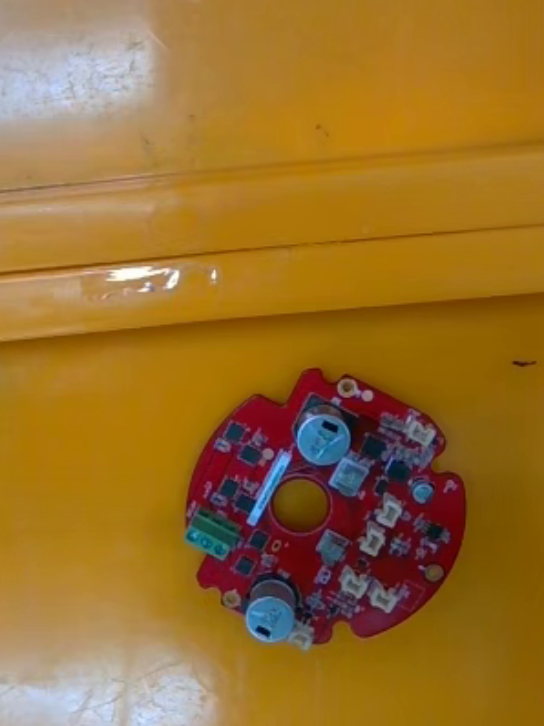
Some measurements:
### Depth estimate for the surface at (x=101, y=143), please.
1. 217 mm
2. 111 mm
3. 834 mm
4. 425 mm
1

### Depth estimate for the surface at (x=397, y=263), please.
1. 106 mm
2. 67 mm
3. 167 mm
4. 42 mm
3

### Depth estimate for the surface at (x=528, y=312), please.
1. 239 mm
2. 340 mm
1

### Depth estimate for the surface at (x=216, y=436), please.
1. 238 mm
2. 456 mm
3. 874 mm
1

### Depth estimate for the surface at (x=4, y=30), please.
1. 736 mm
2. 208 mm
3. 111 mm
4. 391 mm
2

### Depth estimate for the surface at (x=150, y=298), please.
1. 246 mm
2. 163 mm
2

